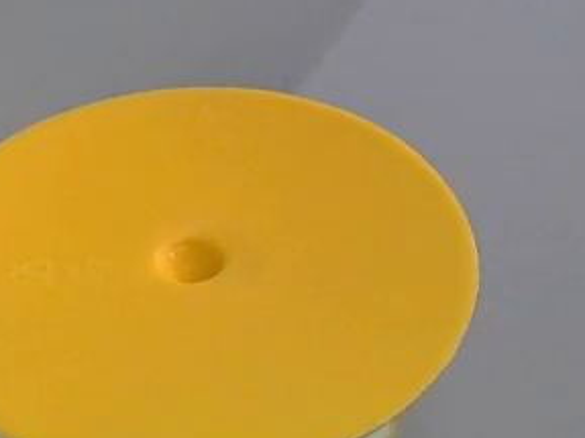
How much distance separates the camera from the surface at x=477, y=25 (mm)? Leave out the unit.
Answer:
803
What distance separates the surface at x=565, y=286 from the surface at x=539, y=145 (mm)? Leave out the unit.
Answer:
135
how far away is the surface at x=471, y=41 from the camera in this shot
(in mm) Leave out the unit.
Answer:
807
